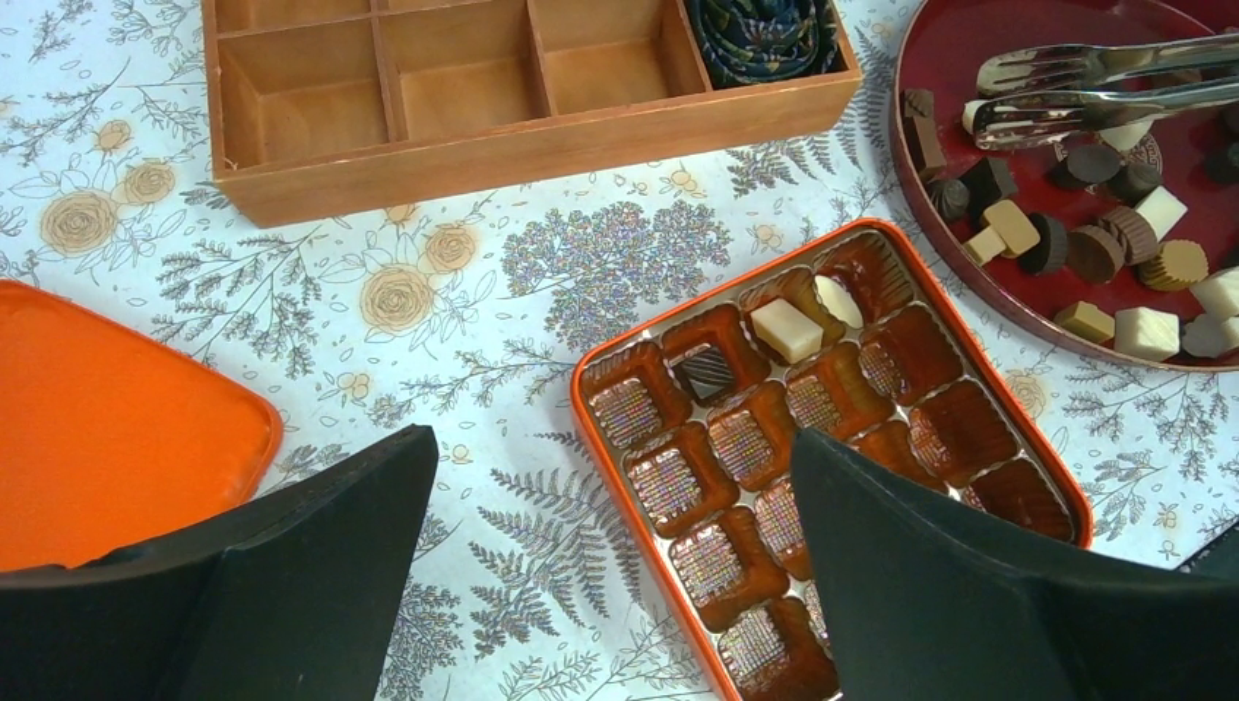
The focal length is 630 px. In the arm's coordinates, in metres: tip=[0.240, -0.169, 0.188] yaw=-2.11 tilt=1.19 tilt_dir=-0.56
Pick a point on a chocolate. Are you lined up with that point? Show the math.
Chocolate: at (1043, 262)
Going straight down, the gripper lands at: (596, 502)
Error right in the image ~ 0.251 m
Error up in the image ~ 0.132 m
Image right, in the arm's axes = (cos(yaw), sin(yaw)) = (cos(-2.11), sin(-2.11)) = (-0.513, -0.858)
Image up, in the arm's axes = (-sin(yaw), cos(yaw)) = (0.858, -0.513)
Move = error right * image right + error up * image up = 0.251 * (-0.513, -0.858) + 0.132 * (0.858, -0.513) = (-0.016, -0.283) m
New position = tip + move = (0.240, -0.169) + (-0.016, -0.283) = (0.224, -0.452) m
Length of the move = sqrt((-0.016)**2 + (-0.283)**2) = 0.283 m
Lined up (within 0.02 m)? 0.283 >= 0.02, so no
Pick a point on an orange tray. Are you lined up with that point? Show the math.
Orange tray: at (900, 390)
Going straight down, the gripper lands at: (596, 502)
Error right in the image ~ 0.158 m
Error up in the image ~ 0.056 m
Image right, in the arm's axes = (cos(yaw), sin(yaw)) = (cos(-2.11), sin(-2.11)) = (-0.513, -0.858)
Image up, in the arm's axes = (-sin(yaw), cos(yaw)) = (0.858, -0.513)
Move = error right * image right + error up * image up = 0.158 * (-0.513, -0.858) + 0.056 * (0.858, -0.513) = (-0.033, -0.164) m
New position = tip + move = (0.240, -0.169) + (-0.033, -0.164) = (0.207, -0.333) m
Length of the move = sqrt((-0.033)**2 + (-0.164)**2) = 0.167 m
Lined up (within 0.02 m)? 0.167 >= 0.02, so no
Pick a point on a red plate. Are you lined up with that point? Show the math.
Red plate: at (966, 29)
Going straight down, the gripper lands at: (596, 502)
Error right in the image ~ 0.244 m
Error up in the image ~ 0.311 m
Image right, in the arm's axes = (cos(yaw), sin(yaw)) = (cos(-2.11), sin(-2.11)) = (-0.513, -0.858)
Image up, in the arm's axes = (-sin(yaw), cos(yaw)) = (0.858, -0.513)
Move = error right * image right + error up * image up = 0.244 * (-0.513, -0.858) + 0.311 * (0.858, -0.513) = (0.142, -0.369) m
New position = tip + move = (0.240, -0.169) + (0.142, -0.369) = (0.382, -0.538) m
Length of the move = sqrt(0.142**2 + (-0.369)**2) = 0.395 m
Lined up (within 0.02 m)? 0.395 >= 0.02, so no
